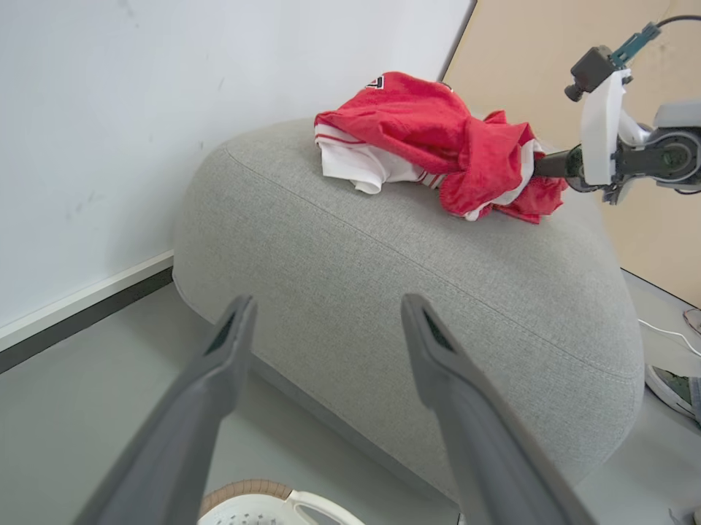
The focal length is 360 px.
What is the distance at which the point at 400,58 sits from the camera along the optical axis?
1043mm

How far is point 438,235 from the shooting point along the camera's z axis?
1.215 feet

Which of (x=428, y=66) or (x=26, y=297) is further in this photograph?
(x=428, y=66)

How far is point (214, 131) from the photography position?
560mm

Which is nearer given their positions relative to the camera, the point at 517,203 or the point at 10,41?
the point at 10,41

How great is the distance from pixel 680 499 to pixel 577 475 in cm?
56.9

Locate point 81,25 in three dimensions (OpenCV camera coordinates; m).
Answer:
(-0.261, -0.233, 0.321)

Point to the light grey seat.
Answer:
[407, 292]

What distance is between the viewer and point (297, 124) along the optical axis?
1.575 ft

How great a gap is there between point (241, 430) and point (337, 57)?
73.1 centimetres

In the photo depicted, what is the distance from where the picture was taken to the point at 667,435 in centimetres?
78.4

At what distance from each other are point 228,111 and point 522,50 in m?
1.26

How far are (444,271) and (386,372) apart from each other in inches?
4.67

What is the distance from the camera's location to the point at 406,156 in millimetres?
372

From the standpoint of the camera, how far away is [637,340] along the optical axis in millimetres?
373

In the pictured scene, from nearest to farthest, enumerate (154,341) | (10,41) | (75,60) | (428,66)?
(10,41)
(75,60)
(154,341)
(428,66)

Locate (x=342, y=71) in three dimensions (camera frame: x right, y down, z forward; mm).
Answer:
(-18, -424, 804)

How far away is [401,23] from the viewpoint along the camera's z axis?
0.94 meters

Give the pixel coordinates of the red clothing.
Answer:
(436, 138)
